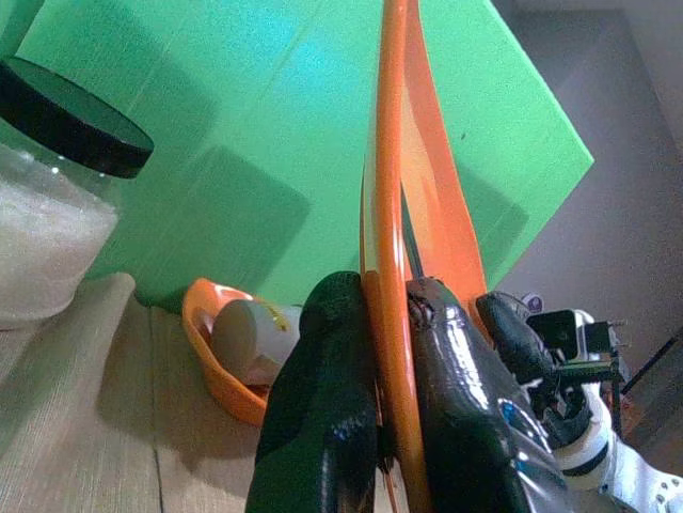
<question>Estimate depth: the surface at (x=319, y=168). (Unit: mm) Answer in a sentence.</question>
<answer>The surface at (x=319, y=168) appears at a camera distance of 461 mm.</answer>
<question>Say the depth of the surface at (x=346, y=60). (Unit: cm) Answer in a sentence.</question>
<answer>In camera coordinates, the surface at (x=346, y=60) has a depth of 42.0 cm.</answer>
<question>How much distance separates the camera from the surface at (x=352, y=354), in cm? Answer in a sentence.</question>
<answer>Measured from the camera, the surface at (x=352, y=354) is 6.4 cm away.</answer>
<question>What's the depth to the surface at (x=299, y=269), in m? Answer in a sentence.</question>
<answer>From the lens, the surface at (x=299, y=269) is about 0.511 m away.</answer>
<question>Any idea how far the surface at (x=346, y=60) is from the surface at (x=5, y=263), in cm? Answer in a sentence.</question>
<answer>The surface at (x=5, y=263) lies at a distance from the surface at (x=346, y=60) of about 32.4 cm.</answer>
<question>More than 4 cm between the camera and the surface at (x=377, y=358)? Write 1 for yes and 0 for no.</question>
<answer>1</answer>
